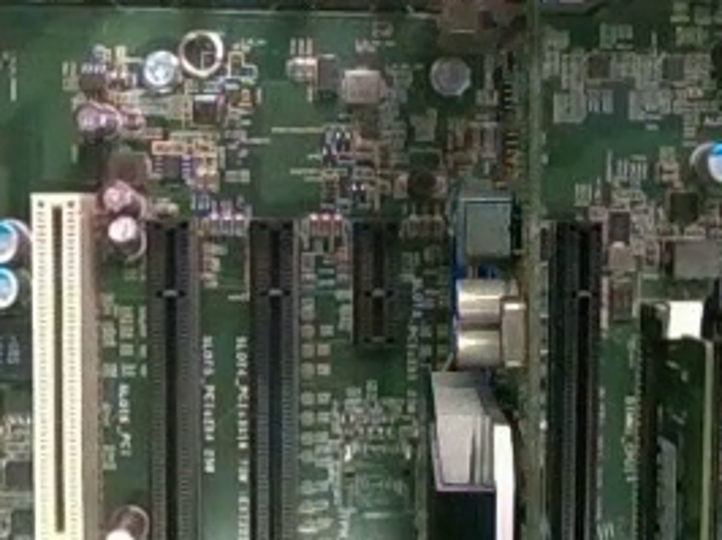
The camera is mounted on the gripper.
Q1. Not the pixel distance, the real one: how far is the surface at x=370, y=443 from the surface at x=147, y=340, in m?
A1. about 0.050 metres

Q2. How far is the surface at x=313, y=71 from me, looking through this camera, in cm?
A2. about 21.8 centimetres

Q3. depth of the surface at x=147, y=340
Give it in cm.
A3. about 21.8 centimetres

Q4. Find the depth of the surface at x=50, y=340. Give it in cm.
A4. about 20.9 centimetres

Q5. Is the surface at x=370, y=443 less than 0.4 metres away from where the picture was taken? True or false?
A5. true

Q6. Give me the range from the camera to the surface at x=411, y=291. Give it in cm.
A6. about 22.1 centimetres

